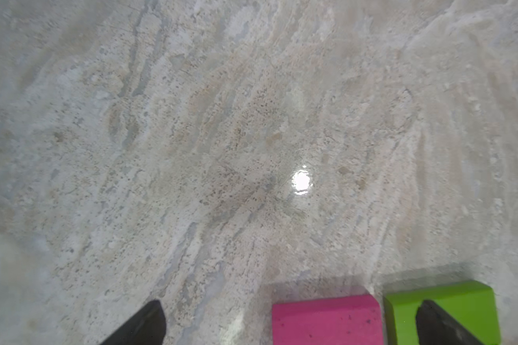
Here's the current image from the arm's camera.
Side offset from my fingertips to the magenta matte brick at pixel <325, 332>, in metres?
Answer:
The left/right displacement of the magenta matte brick at pixel <325, 332> relative to the tool tip is 0.018 m to the right.
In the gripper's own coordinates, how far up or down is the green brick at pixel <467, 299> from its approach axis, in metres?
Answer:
The gripper's vertical error to the green brick at pixel <467, 299>, expressed in its own frame, is 0.045 m down.
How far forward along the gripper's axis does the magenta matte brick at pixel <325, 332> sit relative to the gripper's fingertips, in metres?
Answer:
The forward offset of the magenta matte brick at pixel <325, 332> from the gripper's fingertips along the approach axis is 0.026 m.
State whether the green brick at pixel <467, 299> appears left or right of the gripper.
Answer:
Measured against the claw, the green brick at pixel <467, 299> lies right.
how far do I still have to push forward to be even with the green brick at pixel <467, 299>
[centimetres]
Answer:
In the gripper's forward direction, the gap from the tips to the green brick at pixel <467, 299> measures 3.7 cm.
